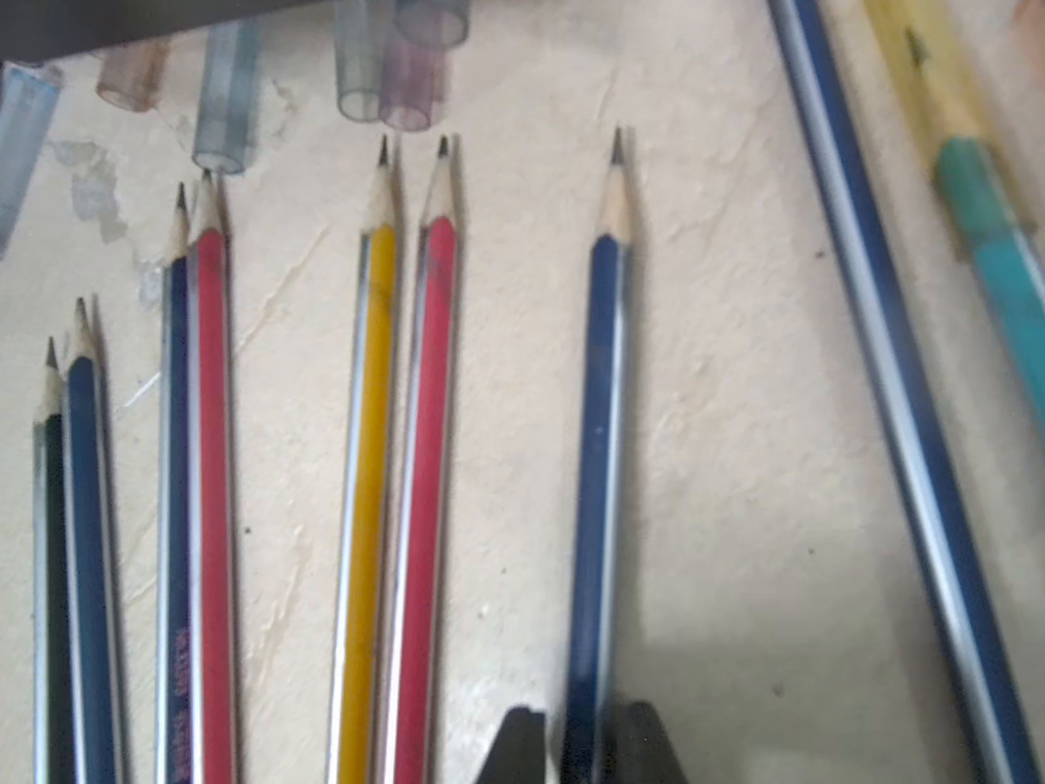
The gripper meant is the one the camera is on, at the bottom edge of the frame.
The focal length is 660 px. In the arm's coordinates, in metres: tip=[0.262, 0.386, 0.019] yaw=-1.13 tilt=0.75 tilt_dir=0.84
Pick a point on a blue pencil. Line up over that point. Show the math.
Blue pencil: pixel (605, 346)
Spot straight below the gripper: (586, 754)
Offset right in the image: about 0.003 m
Offset up in the image: about 0.057 m
Image right, in the arm's axes = (cos(yaw), sin(yaw)) = (cos(-1.13), sin(-1.13)) = (0.427, -0.904)
Image up, in the arm's axes = (-sin(yaw), cos(yaw)) = (0.904, 0.427)
Move = offset right * image right + offset up * image up = 0.003 * (0.427, -0.904) + 0.057 * (0.904, 0.427) = (0.053, 0.022) m
Goal = tip + move = (0.262, 0.386) + (0.053, 0.022) = (0.315, 0.408) m
Distance to move = sqrt(0.053^2 + 0.022^2) = 0.057 m
Already lined up (within 0.02 m)? 0.057 >= 0.02, so no
